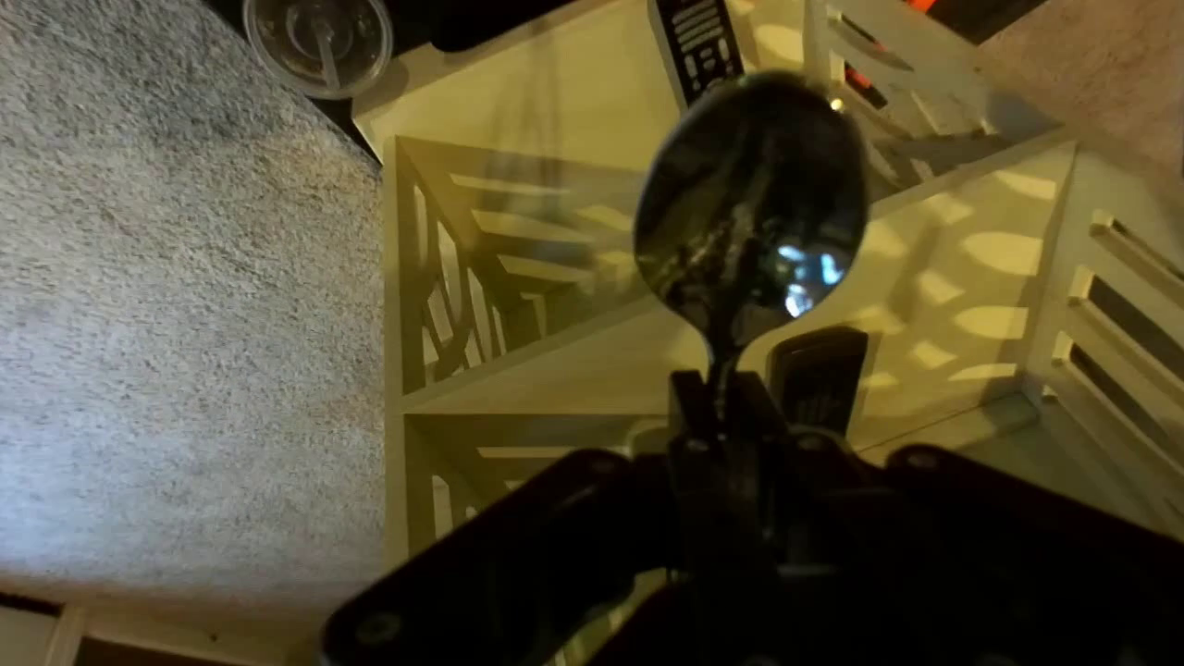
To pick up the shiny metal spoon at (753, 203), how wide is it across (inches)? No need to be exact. 2 in or so.
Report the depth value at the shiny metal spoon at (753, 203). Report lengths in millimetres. Depth: 130 mm.
